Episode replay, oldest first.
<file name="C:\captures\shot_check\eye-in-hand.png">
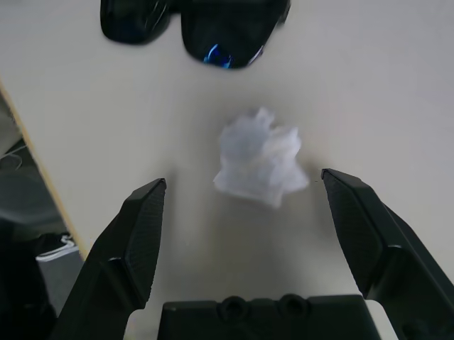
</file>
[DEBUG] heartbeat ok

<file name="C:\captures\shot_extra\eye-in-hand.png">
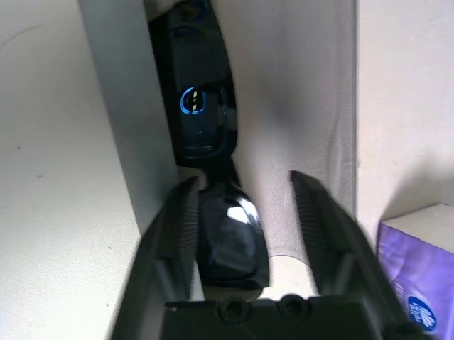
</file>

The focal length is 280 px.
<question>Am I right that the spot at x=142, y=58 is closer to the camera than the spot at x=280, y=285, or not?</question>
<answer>yep</answer>
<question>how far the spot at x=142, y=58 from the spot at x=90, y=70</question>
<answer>about 2.3 centimetres</answer>
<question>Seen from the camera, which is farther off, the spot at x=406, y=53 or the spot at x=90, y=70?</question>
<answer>the spot at x=406, y=53</answer>
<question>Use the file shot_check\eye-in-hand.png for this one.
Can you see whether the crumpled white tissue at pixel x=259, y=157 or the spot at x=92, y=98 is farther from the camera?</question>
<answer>the spot at x=92, y=98</answer>
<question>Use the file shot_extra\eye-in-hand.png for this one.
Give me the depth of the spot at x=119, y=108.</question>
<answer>about 13.0 centimetres</answer>
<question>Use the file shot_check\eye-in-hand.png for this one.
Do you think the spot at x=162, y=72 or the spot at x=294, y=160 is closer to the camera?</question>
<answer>the spot at x=294, y=160</answer>
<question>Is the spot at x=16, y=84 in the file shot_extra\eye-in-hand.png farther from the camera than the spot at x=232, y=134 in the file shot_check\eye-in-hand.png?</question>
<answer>nope</answer>
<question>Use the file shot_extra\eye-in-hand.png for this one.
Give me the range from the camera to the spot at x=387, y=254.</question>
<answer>about 23.9 centimetres</answer>
